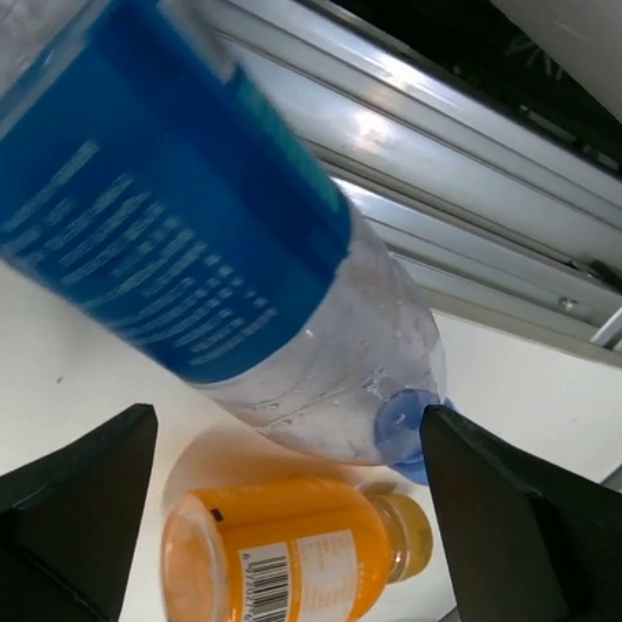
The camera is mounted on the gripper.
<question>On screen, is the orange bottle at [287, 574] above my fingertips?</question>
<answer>Nope.</answer>
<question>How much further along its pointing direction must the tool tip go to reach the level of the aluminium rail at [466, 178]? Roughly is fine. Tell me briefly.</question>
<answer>The gripper's remaining advance to be level with the aluminium rail at [466, 178] is 0.09 m.</answer>
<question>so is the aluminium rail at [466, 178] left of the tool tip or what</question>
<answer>Nope.</answer>
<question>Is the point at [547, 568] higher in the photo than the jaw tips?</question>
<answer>Nope.</answer>
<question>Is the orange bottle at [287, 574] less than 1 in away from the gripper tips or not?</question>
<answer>Nope.</answer>
